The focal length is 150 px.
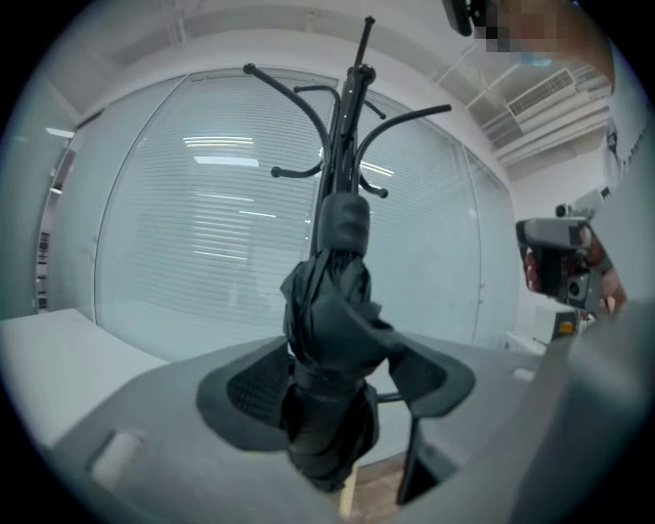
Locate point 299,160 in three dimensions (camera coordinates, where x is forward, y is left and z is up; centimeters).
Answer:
(72.4, 16.1, 53.6)

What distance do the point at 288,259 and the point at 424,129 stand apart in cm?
163.7

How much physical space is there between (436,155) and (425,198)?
55.7cm

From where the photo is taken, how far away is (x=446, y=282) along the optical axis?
37.04 inches

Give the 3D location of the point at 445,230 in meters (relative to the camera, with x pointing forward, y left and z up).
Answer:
(0.966, -0.848, 0.224)

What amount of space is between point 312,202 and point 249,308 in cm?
58.2

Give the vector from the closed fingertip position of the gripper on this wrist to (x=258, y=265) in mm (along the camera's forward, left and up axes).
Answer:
(539, 324, 34)

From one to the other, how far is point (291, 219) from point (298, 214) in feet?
0.141

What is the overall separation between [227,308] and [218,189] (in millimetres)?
569

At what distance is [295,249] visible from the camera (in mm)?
694

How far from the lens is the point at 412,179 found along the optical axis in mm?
915

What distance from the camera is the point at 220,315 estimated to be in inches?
23.30

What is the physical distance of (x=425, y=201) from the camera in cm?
92.8

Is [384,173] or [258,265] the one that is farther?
[384,173]

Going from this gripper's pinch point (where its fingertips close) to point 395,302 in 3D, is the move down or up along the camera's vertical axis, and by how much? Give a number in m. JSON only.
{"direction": "down", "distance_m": 0.181}

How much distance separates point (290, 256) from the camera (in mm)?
687

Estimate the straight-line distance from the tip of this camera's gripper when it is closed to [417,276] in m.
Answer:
0.925

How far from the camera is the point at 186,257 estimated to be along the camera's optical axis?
1.862 feet

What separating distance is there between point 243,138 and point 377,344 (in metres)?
1.062

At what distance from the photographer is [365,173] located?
0.824 meters

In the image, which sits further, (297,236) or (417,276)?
(417,276)

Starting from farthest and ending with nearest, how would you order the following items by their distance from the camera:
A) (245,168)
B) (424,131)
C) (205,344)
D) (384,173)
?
(424,131) → (384,173) → (245,168) → (205,344)

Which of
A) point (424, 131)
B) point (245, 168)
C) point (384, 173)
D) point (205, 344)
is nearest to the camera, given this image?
point (205, 344)

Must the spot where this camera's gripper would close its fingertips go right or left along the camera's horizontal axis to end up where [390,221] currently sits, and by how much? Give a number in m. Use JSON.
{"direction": "right", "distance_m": 0.341}

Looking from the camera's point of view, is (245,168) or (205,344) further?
(245,168)

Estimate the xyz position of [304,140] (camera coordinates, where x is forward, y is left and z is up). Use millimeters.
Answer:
(739, 143, 685)

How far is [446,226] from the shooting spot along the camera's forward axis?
972 mm
